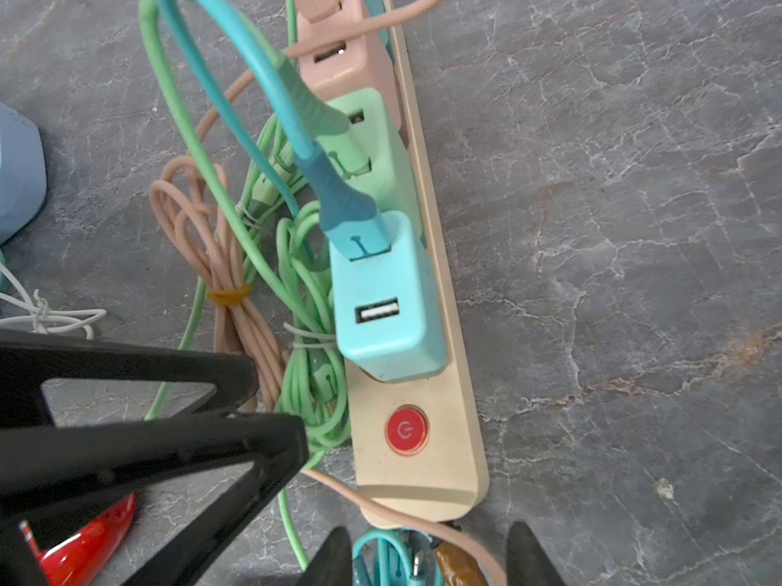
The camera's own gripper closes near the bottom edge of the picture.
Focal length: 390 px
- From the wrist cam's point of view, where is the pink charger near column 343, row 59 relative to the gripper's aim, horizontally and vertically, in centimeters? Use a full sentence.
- To line the gripper up with the pink charger near column 343, row 59, it should move 2.9 cm to the left and 10.4 cm up.
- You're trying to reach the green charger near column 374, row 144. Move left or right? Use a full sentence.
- The green charger near column 374, row 144 is positioned to the gripper's left.
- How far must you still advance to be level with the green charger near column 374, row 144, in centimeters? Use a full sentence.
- The axial distance from the jaws to the green charger near column 374, row 144 is 8.0 cm.
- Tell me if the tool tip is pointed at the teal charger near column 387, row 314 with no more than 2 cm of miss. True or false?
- false
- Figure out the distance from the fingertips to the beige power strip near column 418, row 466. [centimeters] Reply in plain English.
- Straight-line range from the fingertips to the beige power strip near column 418, row 466: 3.3 cm.
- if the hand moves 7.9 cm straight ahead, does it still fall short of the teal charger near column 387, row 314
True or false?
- false
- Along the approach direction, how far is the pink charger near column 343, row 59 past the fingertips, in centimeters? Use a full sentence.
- Projected onto the approach axis, the distance from the fingertips to the pink charger near column 343, row 59 comes to 9.8 cm.
